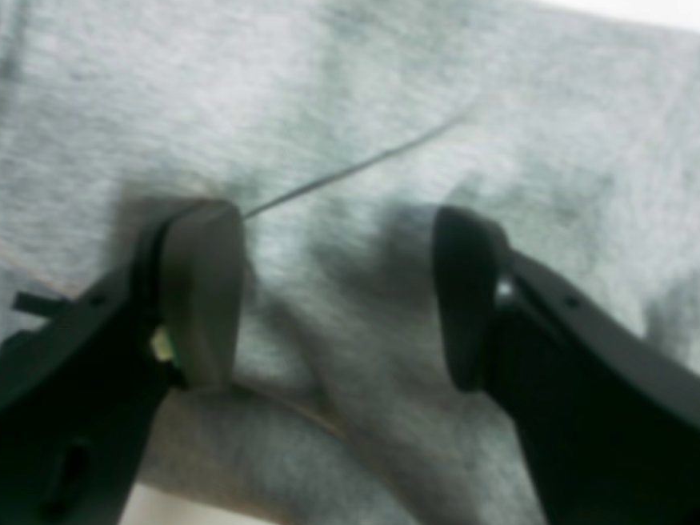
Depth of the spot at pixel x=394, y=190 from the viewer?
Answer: around 4.4 inches
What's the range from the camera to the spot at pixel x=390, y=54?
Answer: around 4.5 inches
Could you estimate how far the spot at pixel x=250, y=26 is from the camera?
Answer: around 4.3 inches
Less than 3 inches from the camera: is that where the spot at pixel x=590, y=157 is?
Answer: nope
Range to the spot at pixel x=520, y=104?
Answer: around 4.6 inches
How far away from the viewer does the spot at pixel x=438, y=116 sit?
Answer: around 4.6 inches
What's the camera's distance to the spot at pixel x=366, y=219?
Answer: around 4.3 inches
